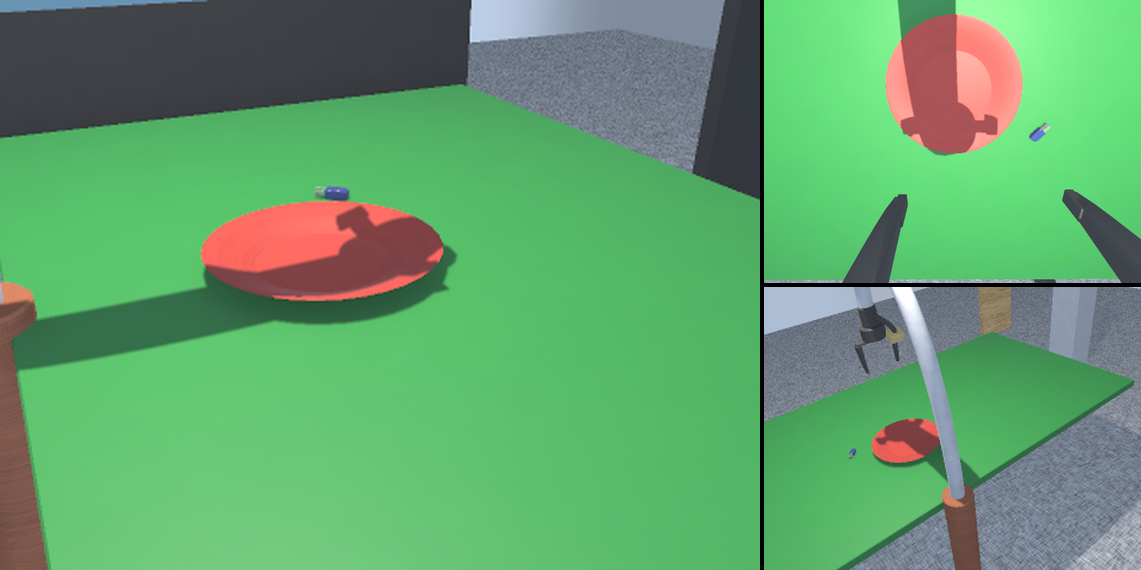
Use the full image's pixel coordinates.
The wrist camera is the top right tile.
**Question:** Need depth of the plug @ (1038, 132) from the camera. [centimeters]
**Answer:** 41.8 cm.

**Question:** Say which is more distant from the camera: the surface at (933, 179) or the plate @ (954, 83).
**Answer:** The surface at (933, 179).

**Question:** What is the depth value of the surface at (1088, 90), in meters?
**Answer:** 0.397 m.

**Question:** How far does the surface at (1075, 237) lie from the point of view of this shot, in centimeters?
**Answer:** 55.4 cm.

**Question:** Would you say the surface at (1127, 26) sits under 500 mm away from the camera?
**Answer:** Yes.

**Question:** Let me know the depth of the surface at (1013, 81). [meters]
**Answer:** 0.373 m.

